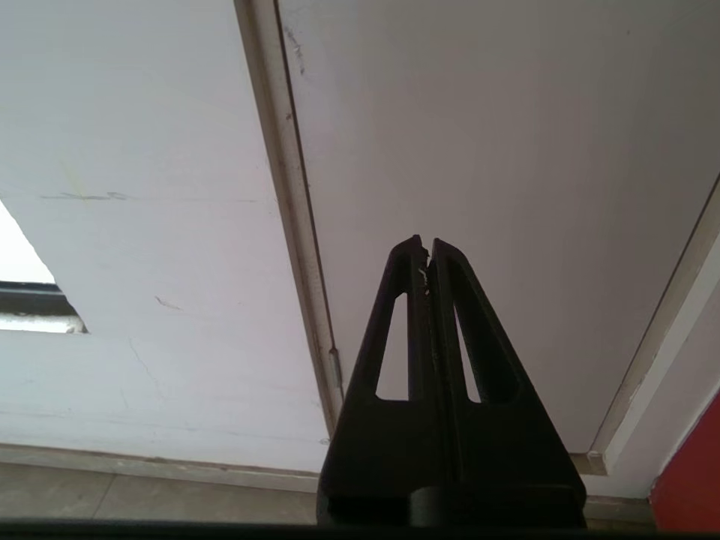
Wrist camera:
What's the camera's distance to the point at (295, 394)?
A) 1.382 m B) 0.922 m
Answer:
B
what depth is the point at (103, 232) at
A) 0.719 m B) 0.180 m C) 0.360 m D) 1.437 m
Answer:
A
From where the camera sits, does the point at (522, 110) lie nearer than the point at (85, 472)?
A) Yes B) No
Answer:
A
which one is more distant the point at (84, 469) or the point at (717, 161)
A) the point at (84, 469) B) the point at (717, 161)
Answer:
A
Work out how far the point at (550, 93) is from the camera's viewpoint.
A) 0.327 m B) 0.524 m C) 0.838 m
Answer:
B
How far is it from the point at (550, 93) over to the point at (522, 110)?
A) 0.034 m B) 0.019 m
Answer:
A
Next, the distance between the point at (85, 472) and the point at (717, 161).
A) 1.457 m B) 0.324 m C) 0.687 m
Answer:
A
